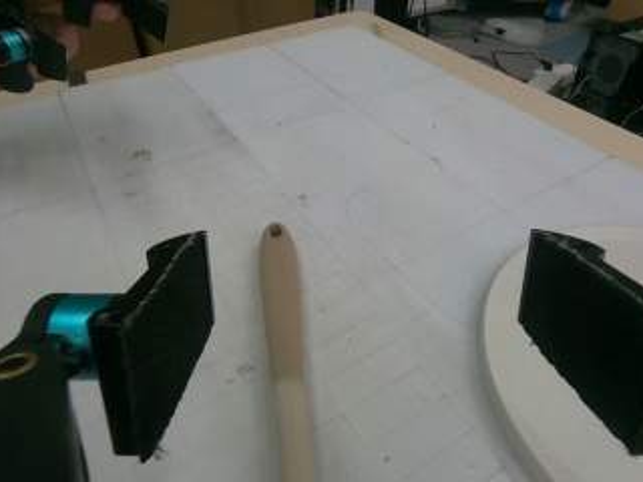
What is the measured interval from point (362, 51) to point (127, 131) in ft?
0.977

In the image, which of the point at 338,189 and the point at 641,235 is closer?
the point at 641,235

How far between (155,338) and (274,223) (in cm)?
22.0

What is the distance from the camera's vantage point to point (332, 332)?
0.247m

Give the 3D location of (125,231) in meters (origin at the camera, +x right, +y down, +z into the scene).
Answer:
(-0.141, -0.007, 0.314)

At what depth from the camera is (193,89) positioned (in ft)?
1.563

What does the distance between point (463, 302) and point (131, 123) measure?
35.1 centimetres

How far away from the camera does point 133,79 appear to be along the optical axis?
0.496m

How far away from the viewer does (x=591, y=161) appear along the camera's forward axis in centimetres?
35.8

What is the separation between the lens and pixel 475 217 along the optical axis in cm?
31.3

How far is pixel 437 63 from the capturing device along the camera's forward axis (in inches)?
21.31

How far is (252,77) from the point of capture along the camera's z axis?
0.492m

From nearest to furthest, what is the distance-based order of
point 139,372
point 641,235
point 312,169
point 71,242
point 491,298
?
point 139,372 < point 491,298 < point 641,235 < point 71,242 < point 312,169

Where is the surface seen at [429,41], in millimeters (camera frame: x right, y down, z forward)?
(150, -280, 608)

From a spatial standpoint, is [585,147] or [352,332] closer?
[352,332]

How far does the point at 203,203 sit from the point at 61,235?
0.103 meters

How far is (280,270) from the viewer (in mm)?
262
